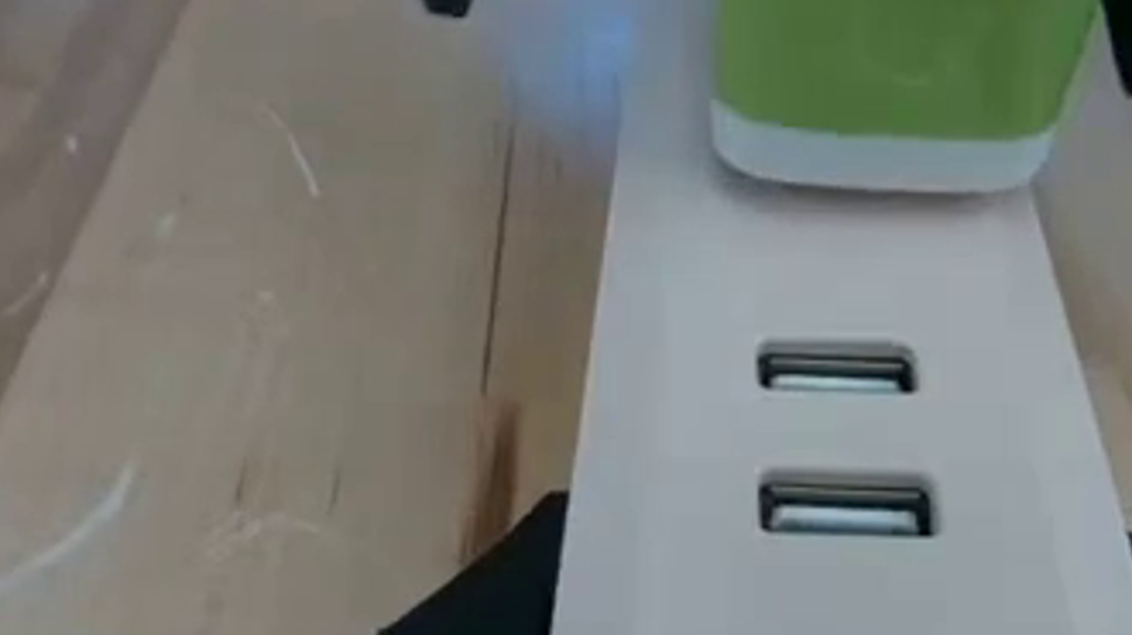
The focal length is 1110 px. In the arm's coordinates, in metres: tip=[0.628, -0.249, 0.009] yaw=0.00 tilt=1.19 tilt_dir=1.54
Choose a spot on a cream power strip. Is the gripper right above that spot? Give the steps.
Cream power strip: at (852, 533)
Going straight down, the gripper lands at: (784, 566)
Error right in the picture ≈ 0.001 m
Error up in the picture ≈ -0.015 m, ignoring height (the point only appears above the landing spot because of the viewpoint)
Picture right, in the arm's axes = (cos(yaw), sin(yaw)) = (cos(0.00), sin(0.00)) = (1.000, 0.000)
Picture up, in the arm's axes = (-sin(yaw), cos(yaw)) = (0.000, 1.000)
Move = error right · picture right + error up · picture up = 0.001 · (1.000, 0.000) + (-0.015) · (0.000, 1.000) = (0.001, -0.015) m
New position = tip + move = (0.628, -0.249) + (0.001, -0.015) = (0.629, -0.264) m
Length of the move = √(0.001² + (-0.015)²) = 0.015 m
Lined up (within 0.02 m)? 0.015 < 0.02, so yes
